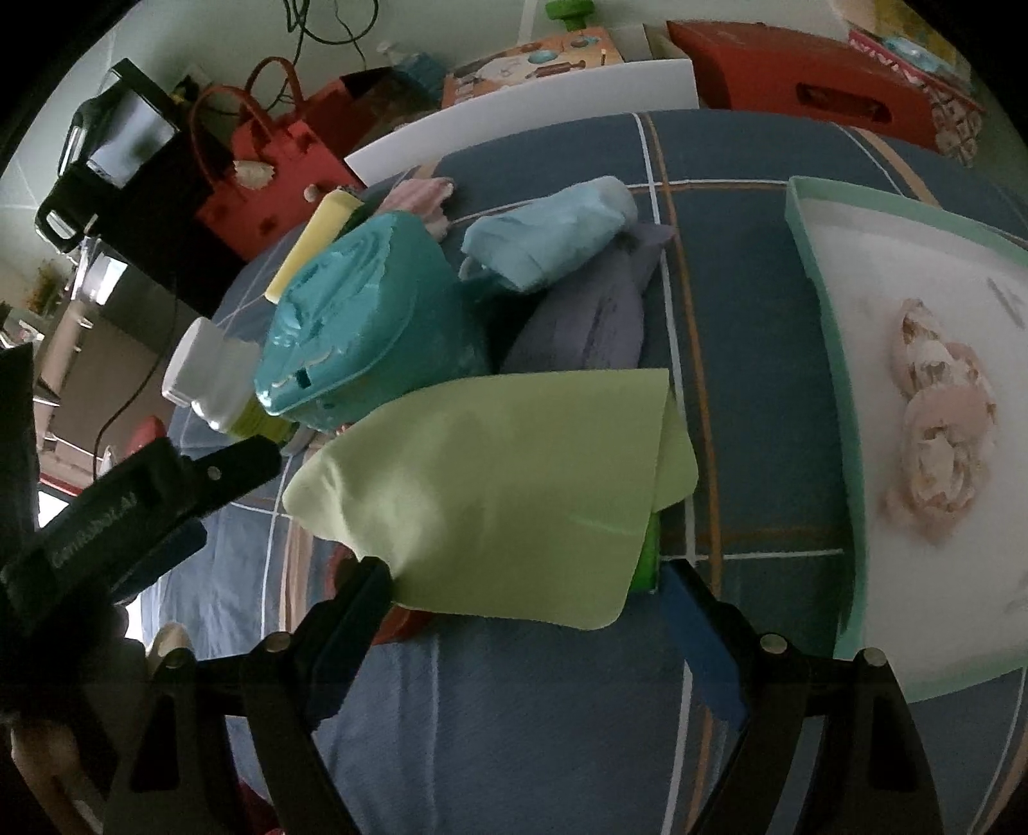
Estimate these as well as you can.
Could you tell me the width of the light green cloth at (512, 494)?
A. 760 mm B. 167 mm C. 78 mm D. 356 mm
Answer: C
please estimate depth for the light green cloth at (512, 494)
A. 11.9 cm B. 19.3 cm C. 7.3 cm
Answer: A
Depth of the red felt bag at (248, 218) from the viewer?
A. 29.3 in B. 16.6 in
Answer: B
